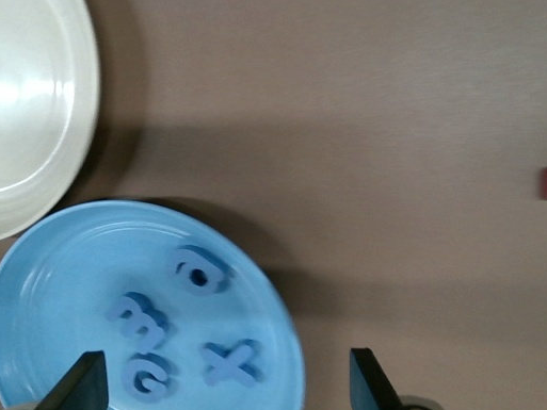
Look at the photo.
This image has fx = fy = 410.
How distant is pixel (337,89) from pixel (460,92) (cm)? 6.1 cm
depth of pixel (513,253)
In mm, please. 222 mm
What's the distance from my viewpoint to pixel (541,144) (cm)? 21.0 cm
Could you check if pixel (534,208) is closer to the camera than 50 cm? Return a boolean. true
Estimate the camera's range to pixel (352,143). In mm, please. 220 mm
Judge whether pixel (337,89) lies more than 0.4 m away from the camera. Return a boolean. false
